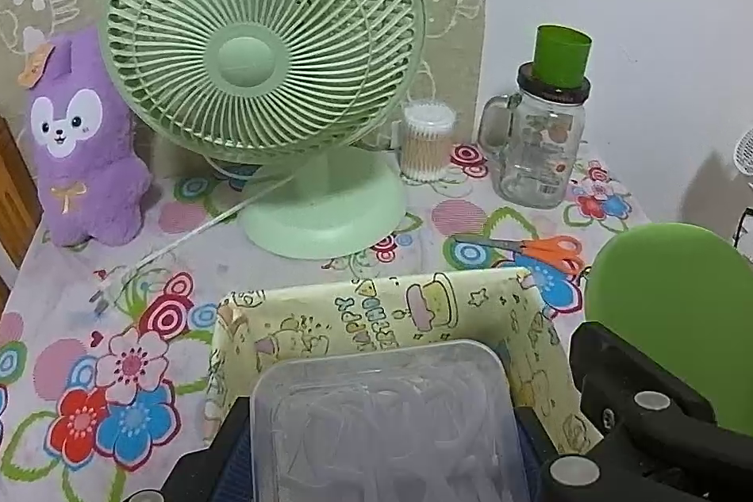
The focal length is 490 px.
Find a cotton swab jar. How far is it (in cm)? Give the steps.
Location: (428, 139)
Opposite edges: (399, 139), (453, 141)
Apparent size = sqrt((453 - 399)^2 + (141 - 139)^2) = 54 px
Physical size: about 5.7 cm
Distance = focal length * physical size / apparent size = 490 * 5.7 / 54 = 51.7 cm
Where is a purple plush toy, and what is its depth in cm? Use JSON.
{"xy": [82, 151], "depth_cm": 39.2}
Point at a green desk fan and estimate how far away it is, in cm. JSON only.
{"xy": [265, 63], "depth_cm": 26.2}
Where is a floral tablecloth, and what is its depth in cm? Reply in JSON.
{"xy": [122, 333], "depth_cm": 38.5}
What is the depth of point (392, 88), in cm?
31.6
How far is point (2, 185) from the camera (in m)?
0.439
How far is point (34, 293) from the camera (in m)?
0.414
